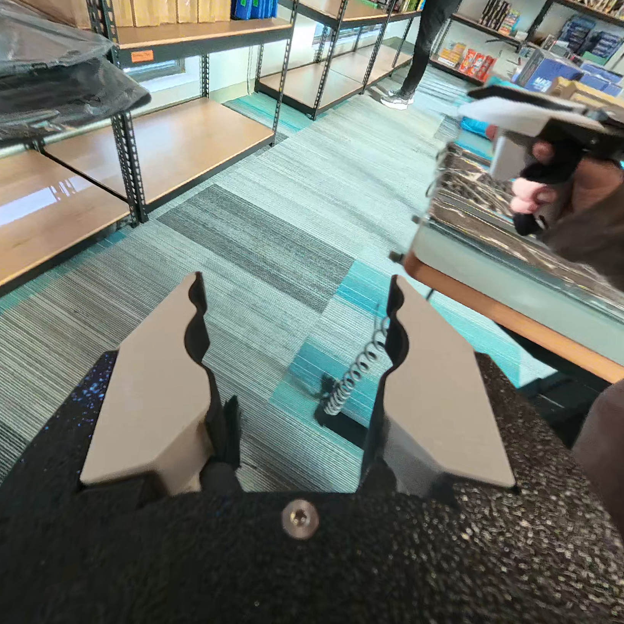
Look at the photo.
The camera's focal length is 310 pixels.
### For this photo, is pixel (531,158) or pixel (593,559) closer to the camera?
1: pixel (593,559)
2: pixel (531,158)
1

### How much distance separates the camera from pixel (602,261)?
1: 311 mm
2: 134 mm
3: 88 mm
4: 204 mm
1

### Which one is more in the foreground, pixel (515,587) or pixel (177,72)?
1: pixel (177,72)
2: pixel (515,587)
2

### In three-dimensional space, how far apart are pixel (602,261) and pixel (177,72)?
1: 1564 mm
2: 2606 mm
2

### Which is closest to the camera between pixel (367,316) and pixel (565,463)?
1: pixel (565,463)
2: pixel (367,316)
1

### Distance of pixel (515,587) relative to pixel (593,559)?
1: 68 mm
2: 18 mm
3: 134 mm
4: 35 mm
2

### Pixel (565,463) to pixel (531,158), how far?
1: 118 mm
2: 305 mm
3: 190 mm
2

